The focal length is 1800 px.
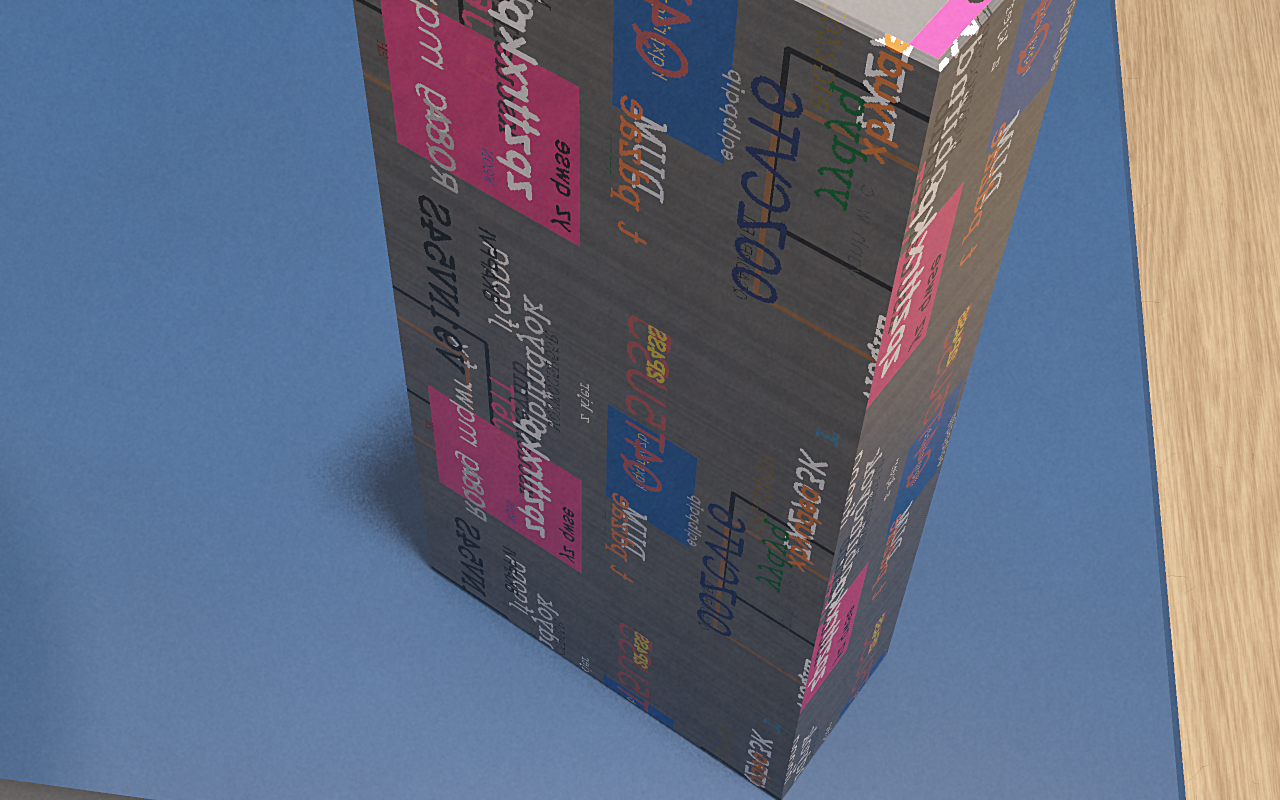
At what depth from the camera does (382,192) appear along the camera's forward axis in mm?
277

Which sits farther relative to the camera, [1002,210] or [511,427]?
[511,427]

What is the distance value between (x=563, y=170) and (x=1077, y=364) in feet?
0.65

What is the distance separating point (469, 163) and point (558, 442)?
60 millimetres

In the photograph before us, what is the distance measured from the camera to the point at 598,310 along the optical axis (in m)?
0.26

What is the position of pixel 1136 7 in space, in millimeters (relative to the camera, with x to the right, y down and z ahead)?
(422, -333, 1527)

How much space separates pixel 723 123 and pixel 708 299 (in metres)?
0.03

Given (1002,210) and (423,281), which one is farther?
(423,281)

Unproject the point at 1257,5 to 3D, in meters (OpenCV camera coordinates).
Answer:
(0.526, -0.336, 1.532)

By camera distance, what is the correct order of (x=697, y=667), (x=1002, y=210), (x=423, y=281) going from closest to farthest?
(x=1002, y=210)
(x=423, y=281)
(x=697, y=667)

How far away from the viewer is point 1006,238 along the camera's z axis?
0.847 ft

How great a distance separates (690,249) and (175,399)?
193 mm

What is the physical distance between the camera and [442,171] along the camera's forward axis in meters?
0.26

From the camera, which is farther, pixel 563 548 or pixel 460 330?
pixel 563 548

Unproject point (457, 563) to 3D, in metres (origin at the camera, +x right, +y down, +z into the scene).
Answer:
(-0.037, 0.033, 0.361)

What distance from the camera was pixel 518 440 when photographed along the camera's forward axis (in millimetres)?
307

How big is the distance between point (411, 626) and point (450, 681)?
1.5 centimetres

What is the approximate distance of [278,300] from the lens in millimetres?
413

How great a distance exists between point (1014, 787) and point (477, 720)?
0.10 metres

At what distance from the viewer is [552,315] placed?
271 mm

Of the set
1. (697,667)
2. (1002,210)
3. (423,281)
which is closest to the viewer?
(1002,210)

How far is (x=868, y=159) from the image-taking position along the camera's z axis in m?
0.20

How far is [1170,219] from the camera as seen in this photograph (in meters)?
1.39
